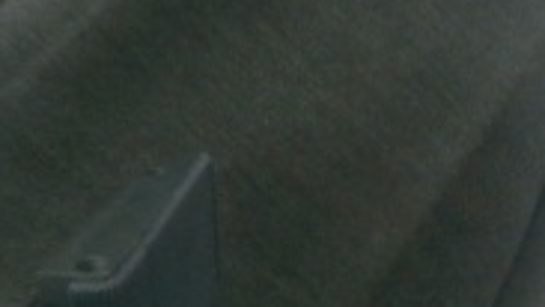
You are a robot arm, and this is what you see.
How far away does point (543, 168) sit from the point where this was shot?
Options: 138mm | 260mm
138mm
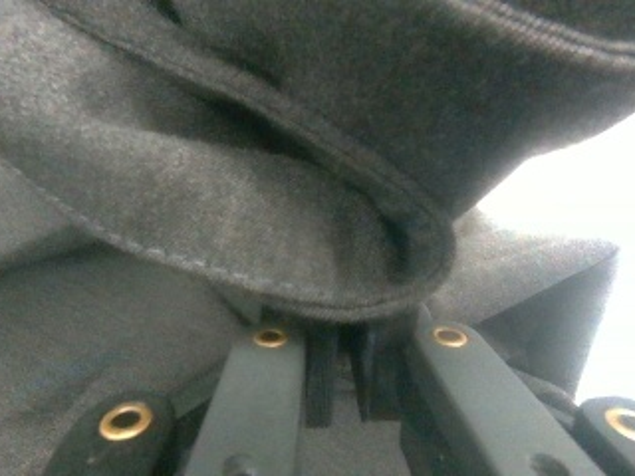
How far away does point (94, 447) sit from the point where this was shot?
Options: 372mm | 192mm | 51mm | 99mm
51mm
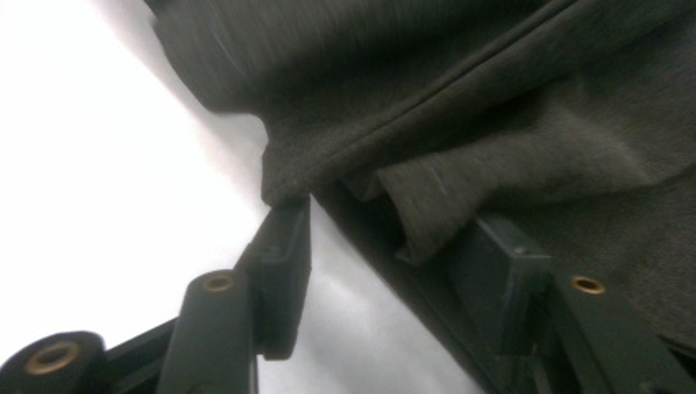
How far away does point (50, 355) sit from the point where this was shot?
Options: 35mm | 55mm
55mm
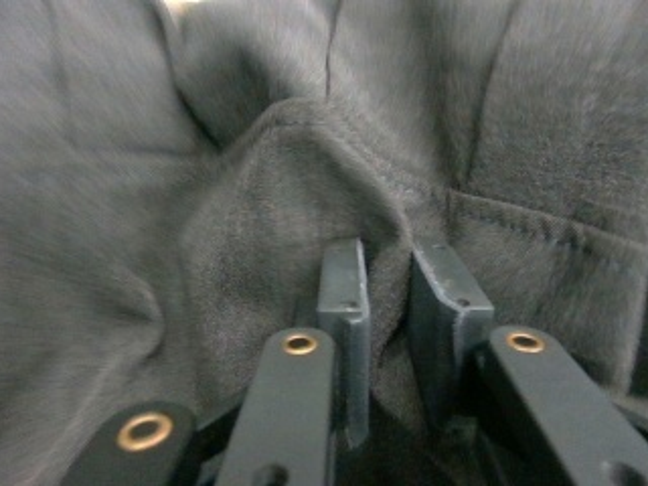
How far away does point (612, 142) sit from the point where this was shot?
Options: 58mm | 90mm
90mm
